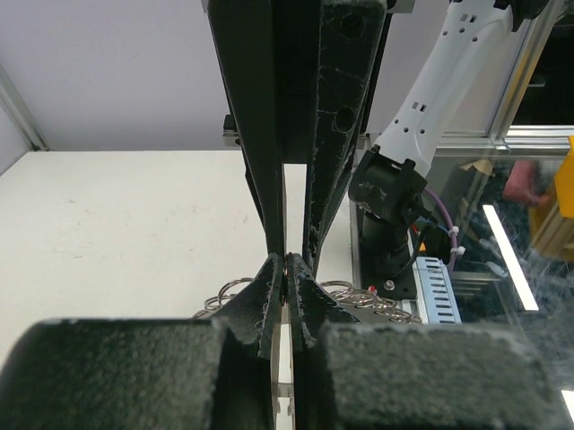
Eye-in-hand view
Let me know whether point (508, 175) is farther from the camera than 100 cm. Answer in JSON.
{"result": false}
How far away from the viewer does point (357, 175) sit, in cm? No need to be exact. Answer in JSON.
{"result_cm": 43}
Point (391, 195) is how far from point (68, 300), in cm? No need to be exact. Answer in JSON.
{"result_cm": 45}
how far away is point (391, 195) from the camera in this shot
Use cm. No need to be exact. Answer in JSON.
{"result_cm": 41}
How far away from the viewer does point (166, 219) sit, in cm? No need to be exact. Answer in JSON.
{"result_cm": 58}
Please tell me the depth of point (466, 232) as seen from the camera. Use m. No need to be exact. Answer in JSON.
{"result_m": 0.52}
